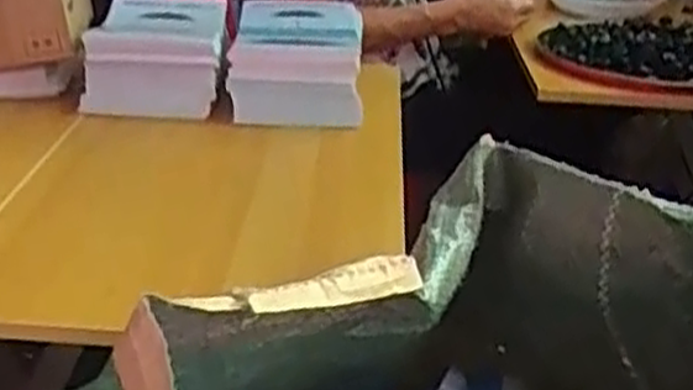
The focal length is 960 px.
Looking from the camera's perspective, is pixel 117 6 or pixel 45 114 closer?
pixel 45 114

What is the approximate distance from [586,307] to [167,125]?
487mm

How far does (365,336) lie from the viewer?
52.4 centimetres

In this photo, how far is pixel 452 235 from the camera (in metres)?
0.560

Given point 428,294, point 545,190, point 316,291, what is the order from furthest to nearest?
1. point 545,190
2. point 428,294
3. point 316,291

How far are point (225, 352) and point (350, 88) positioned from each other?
51.1 centimetres

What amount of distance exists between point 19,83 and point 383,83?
1.169 ft

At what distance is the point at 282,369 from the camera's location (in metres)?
0.526

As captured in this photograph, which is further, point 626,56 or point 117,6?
point 626,56

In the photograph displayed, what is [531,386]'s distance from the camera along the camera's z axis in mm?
640

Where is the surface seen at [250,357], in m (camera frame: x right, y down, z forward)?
(-0.049, 0.083, 0.490)

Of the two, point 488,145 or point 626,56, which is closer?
point 488,145

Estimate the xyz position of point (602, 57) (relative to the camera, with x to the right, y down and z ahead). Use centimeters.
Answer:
(34.1, -18.4, 129.3)

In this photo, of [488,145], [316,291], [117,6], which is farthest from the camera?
[117,6]

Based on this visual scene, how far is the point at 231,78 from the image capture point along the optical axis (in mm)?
952

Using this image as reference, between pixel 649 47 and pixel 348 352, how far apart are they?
89.6 cm

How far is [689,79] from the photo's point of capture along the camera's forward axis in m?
1.274

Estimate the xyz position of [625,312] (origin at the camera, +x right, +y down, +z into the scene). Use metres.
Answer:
(0.157, 0.066, 0.543)

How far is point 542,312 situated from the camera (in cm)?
59.8

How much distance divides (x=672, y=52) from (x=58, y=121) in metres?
0.796

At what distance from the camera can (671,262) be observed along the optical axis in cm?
49.0

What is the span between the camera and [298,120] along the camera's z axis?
0.971m

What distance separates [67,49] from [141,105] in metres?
0.098
